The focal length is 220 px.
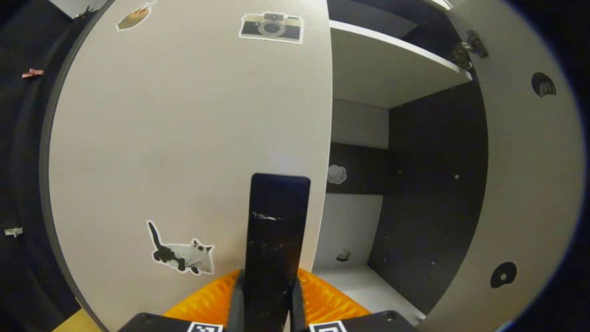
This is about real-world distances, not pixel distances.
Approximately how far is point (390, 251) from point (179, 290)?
16.98 inches

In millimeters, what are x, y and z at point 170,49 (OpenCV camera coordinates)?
(-96, -110, 126)

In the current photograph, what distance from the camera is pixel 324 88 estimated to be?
0.489ft

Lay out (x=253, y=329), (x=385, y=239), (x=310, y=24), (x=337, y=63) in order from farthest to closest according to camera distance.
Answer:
(x=385, y=239)
(x=337, y=63)
(x=310, y=24)
(x=253, y=329)

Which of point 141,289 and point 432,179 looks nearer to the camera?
point 141,289

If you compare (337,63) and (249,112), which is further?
(337,63)

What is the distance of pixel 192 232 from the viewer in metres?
0.132

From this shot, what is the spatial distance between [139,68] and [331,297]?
0.226m

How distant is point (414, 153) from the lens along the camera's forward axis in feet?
1.249

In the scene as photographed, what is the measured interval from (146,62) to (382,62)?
0.292m

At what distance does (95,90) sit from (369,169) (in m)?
0.496

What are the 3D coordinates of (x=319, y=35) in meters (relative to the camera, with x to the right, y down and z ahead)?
(0.025, -0.126, 0.150)

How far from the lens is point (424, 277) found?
28.5 cm

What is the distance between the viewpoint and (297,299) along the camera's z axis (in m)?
0.093

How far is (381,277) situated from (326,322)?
46.1cm

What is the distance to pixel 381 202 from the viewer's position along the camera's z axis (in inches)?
18.96

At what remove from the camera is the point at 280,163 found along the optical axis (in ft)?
0.469

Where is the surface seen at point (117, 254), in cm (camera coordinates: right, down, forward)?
(-14.8, 8.7, 11.9)

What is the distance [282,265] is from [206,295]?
0.048 m

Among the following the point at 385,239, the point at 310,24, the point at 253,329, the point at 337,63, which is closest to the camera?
the point at 253,329

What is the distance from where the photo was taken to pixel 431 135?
329 mm

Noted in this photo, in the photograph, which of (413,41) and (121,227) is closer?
(121,227)

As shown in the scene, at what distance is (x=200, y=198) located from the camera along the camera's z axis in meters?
0.133
